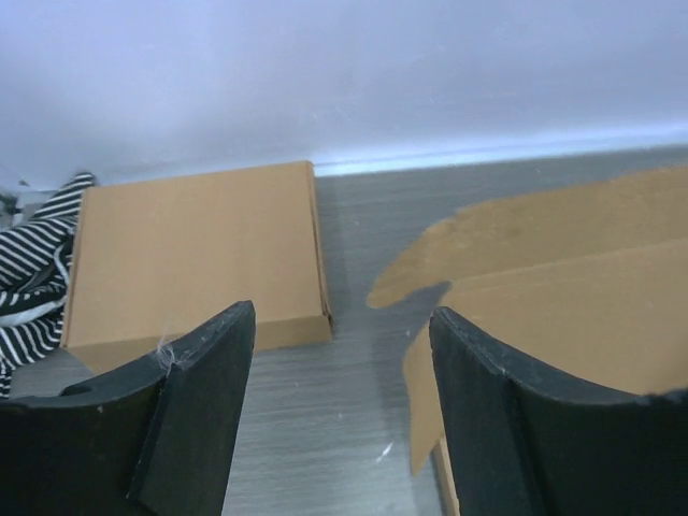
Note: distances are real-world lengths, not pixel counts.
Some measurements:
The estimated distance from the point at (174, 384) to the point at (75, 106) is 18 inches.
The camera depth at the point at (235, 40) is 15 inches.
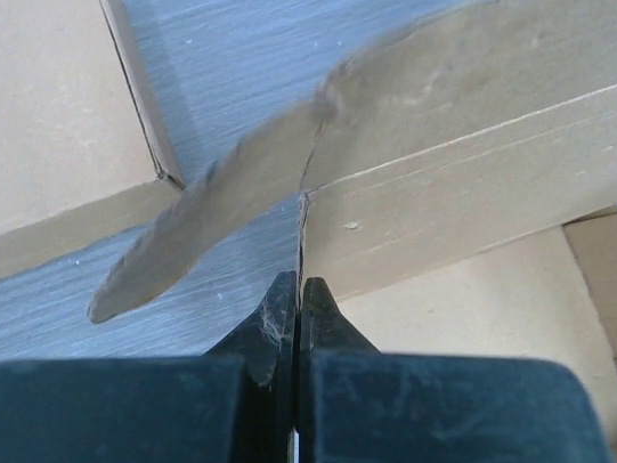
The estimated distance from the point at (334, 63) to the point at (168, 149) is 6 inches.
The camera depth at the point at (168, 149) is 14 inches.
